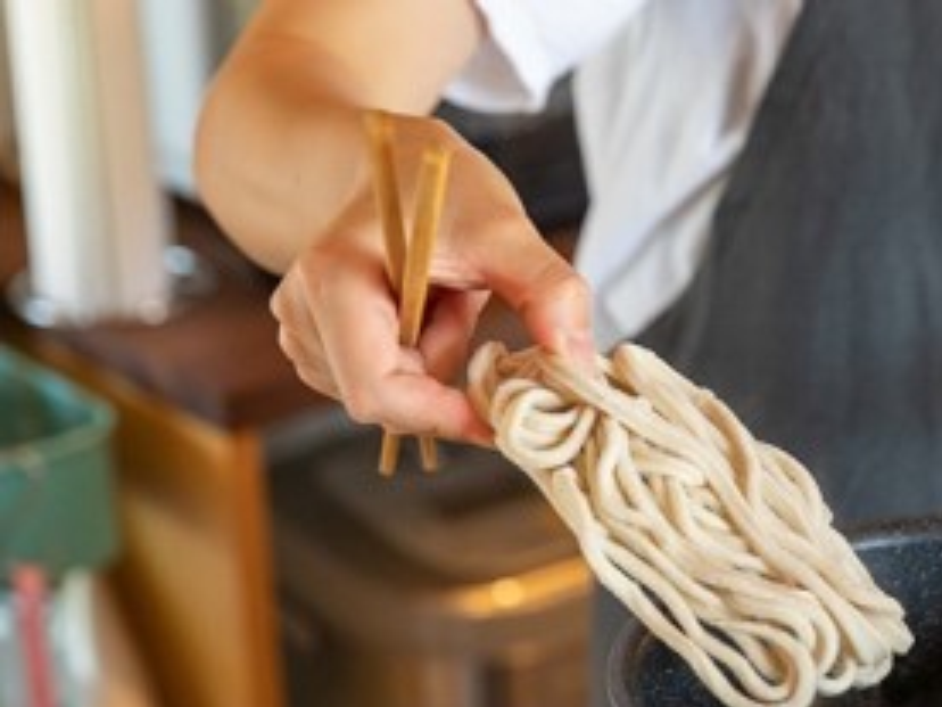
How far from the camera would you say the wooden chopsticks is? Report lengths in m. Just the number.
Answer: 1.27
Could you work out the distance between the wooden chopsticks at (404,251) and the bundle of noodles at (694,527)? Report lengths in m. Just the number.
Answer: 0.13
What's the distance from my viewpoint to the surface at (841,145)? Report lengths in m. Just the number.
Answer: 1.71
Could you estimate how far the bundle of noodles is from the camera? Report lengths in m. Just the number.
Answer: 1.27
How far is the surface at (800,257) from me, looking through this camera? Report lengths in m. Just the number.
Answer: 1.74
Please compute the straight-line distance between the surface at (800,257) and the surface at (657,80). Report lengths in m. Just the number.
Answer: 0.10
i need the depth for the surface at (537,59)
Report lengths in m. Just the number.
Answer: 1.57
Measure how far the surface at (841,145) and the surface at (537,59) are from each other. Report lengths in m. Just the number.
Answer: 0.19
